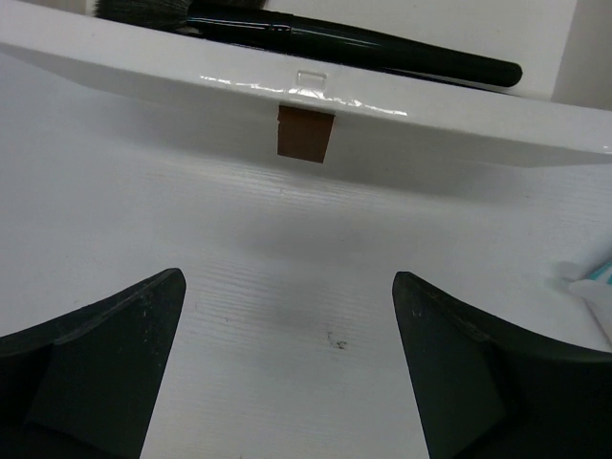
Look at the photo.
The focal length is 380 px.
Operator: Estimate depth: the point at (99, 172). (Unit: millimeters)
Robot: Approx. 266 millimeters
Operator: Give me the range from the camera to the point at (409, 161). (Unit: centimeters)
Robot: Approx. 26.5 centimeters
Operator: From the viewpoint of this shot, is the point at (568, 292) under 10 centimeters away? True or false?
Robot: False
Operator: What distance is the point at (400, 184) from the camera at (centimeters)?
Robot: Approx. 26.7 centimeters
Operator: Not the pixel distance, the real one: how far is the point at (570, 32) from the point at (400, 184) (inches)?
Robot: Approx. 6.2 inches
